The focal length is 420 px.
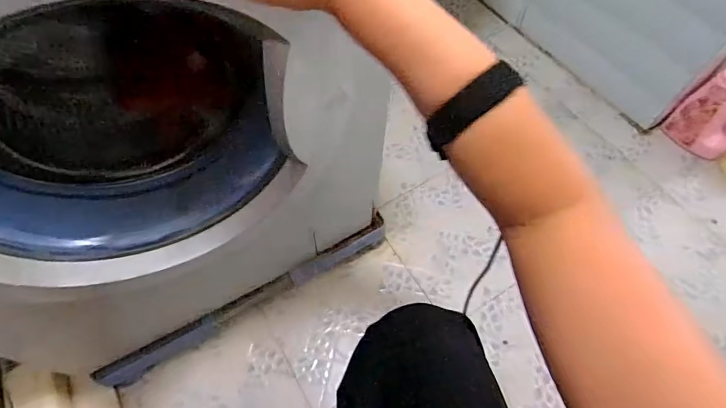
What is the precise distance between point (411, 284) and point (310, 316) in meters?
0.216

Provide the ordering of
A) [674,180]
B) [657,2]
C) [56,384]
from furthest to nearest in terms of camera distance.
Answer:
[674,180]
[657,2]
[56,384]

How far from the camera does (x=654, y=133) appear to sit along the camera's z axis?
963mm

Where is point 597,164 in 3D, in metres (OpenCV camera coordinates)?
(0.535, -0.091, 0.969)

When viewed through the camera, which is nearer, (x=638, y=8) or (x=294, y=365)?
(x=294, y=365)

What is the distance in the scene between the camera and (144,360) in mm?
807

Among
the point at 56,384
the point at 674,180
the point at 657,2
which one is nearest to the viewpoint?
the point at 56,384

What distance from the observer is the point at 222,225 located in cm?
77.6

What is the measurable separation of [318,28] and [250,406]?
0.676 metres

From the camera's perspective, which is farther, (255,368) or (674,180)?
(674,180)

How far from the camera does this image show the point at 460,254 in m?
0.898

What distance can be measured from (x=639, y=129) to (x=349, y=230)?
754 millimetres

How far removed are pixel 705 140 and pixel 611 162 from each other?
0.765 feet

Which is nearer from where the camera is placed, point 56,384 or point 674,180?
point 56,384

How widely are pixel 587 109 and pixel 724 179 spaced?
35.0cm

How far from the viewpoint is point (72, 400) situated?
2.495ft

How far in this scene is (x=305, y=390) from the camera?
79.3cm

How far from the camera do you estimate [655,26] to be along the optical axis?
886 millimetres

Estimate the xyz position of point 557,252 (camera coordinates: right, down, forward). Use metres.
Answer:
(0.125, 0.031, 0.275)

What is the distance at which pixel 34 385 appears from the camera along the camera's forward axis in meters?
0.737

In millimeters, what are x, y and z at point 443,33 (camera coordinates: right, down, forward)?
(54, -115, 282)

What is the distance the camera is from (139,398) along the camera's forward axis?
78.4cm

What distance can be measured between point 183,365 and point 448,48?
782 mm
